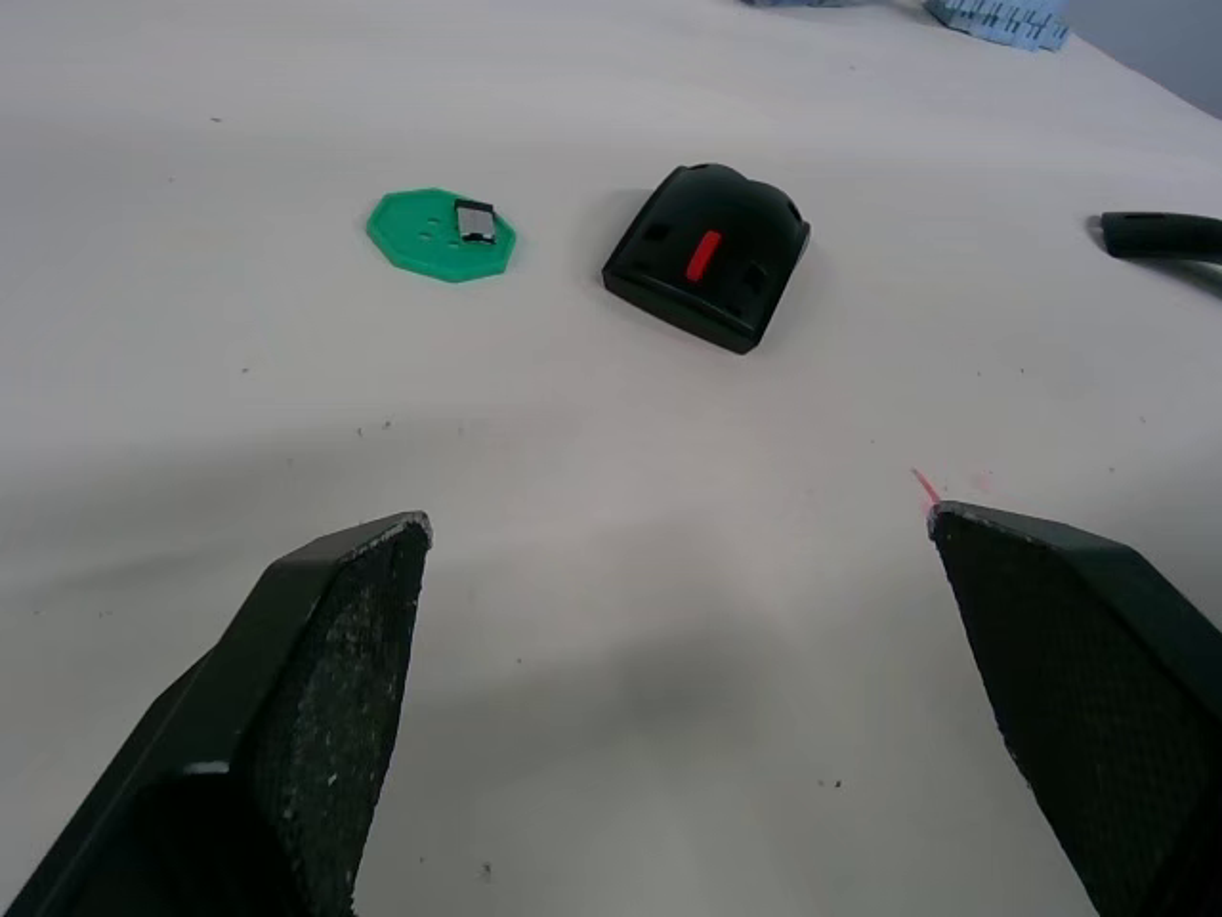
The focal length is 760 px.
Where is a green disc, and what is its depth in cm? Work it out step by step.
Location: (413, 224)
Opposite edges: (370, 214), (510, 254)
Span in the image = sqrt((510 - 370)**2 + (254 - 214)**2) = 146 px
Actual span ~ 4.5 cm
Depth = focal length * actual span / span in the image = 760 * 4.5 / 146 = 23.4 cm
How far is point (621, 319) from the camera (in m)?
0.241
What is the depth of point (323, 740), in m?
0.067
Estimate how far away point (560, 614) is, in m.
0.163
